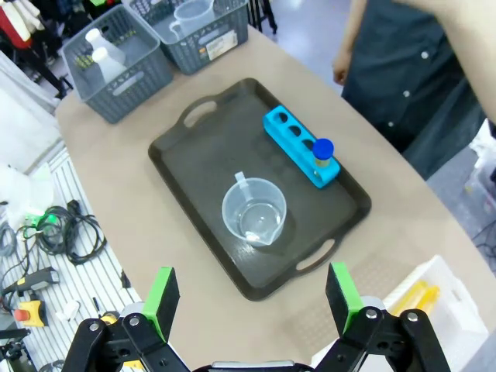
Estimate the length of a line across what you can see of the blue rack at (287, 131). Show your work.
Actual size ≈ 17.4 cm
Edge pixels: (270, 112), (332, 180)
Apparent size = √((332 − 270)² + (180 − 112)²) = 92 px
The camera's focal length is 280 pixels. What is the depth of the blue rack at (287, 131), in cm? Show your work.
Distance from the camera = focal length × actual size ÷ apparent size = 280 × 17.4 ÷ 92 = 53.0 cm
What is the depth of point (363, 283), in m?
0.47
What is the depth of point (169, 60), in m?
0.68
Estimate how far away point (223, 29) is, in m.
0.58
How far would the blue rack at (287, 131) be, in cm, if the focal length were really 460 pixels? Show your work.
Distance from the camera = focal length × actual size ÷ apparent size = 460 × 17.4 ÷ 92 = 87.0 cm
